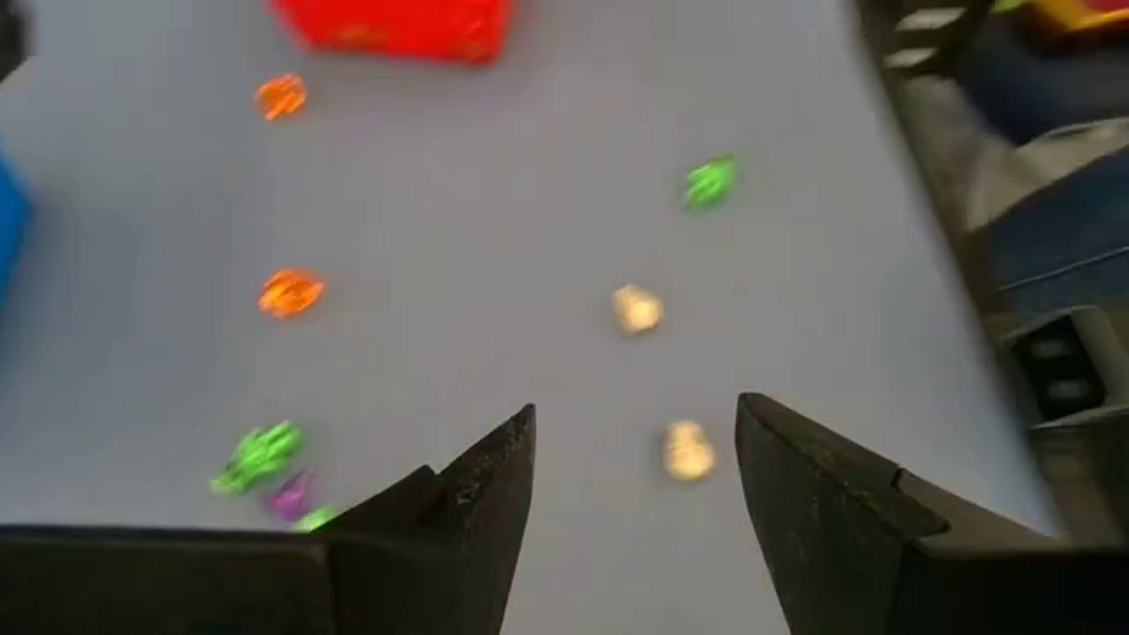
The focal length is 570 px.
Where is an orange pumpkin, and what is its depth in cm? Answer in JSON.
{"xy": [291, 290], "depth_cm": 27.1}
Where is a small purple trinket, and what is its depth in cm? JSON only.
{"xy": [288, 501], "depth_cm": 23.1}
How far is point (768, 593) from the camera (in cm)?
21.9
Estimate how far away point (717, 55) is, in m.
0.346
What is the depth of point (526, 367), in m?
0.260
